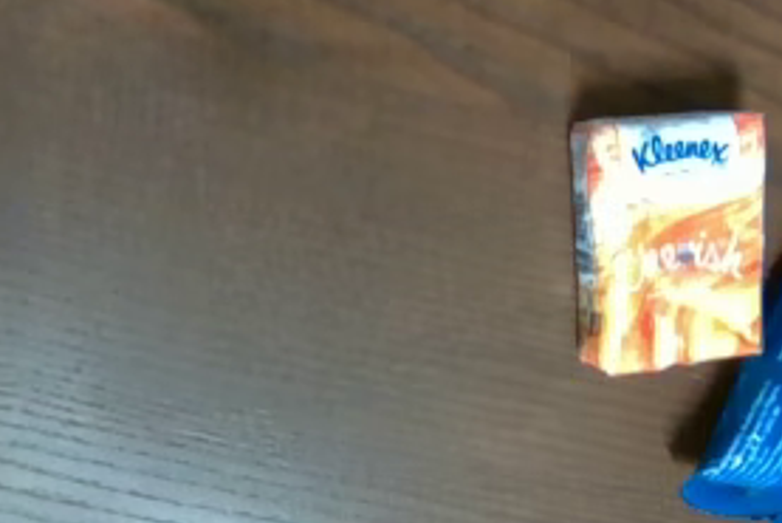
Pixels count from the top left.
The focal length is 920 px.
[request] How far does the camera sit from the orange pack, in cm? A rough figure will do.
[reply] Close to 26 cm.
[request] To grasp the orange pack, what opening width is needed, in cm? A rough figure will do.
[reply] Just about 5 cm.
